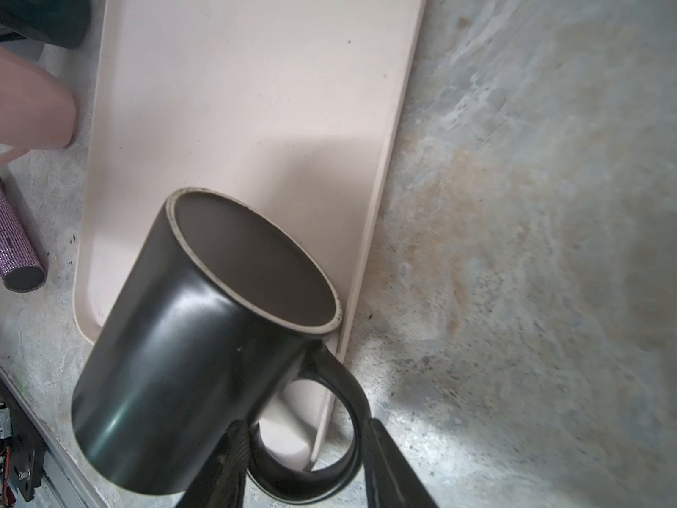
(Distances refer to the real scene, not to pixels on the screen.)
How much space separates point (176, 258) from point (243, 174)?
4.25 inches

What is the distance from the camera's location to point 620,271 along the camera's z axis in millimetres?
107

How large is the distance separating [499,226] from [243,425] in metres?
0.12

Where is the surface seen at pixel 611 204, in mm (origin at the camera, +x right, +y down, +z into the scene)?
(90, -15, 110)

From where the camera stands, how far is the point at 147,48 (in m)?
0.22

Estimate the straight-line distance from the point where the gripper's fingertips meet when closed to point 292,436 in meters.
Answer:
0.07

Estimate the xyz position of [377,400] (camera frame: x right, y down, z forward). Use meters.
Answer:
(0.018, 0.065, 0.134)

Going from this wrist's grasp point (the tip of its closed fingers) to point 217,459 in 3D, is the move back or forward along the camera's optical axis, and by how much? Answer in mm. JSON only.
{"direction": "back", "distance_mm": 24}

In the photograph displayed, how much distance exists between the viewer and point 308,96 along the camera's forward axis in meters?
0.16

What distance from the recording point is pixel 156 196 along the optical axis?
209 millimetres

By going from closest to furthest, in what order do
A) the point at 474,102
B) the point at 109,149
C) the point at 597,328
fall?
1. the point at 597,328
2. the point at 474,102
3. the point at 109,149

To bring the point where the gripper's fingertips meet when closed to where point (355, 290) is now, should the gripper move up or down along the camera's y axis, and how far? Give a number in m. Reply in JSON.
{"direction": "up", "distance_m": 0.041}

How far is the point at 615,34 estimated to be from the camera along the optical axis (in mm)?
114

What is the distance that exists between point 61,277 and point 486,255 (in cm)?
39.9

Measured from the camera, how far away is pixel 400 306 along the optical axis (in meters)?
0.13

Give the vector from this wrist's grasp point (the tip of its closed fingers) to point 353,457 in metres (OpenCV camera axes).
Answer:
(0.019, 0.020, 0.022)

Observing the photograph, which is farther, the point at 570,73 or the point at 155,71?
the point at 155,71

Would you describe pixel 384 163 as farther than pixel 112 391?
Yes

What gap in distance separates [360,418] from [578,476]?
77mm

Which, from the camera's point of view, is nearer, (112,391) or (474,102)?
(112,391)

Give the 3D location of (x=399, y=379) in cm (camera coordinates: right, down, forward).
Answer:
(2.7, 5.4, 13.2)

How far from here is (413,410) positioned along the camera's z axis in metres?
0.13

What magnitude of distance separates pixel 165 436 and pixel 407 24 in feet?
0.61

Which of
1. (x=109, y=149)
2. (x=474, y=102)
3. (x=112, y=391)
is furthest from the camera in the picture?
(x=109, y=149)

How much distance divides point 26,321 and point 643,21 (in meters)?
0.57

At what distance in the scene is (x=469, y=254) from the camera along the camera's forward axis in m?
0.12

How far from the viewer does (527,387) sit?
0.11 meters
